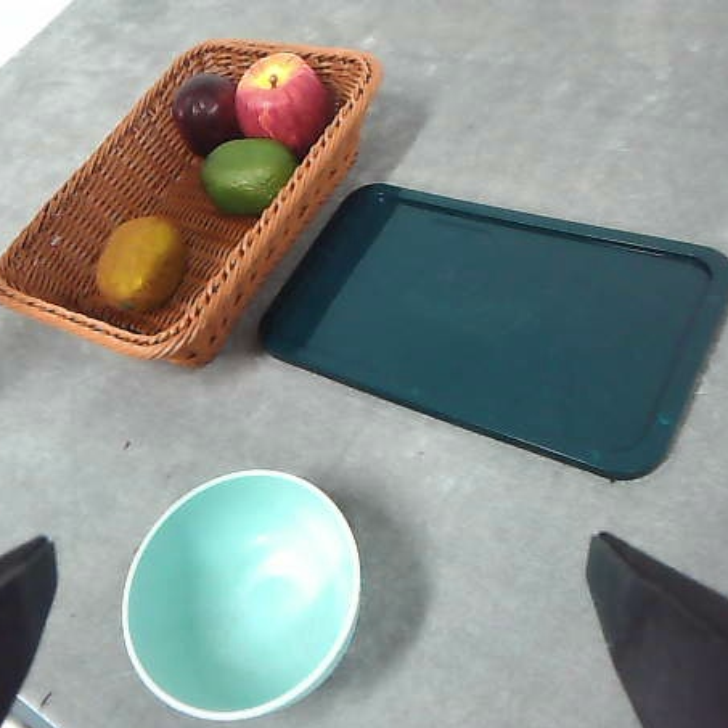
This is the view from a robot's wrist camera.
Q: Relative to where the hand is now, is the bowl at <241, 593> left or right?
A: Left.
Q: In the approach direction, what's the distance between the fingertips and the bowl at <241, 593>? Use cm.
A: Approximately 23 cm.
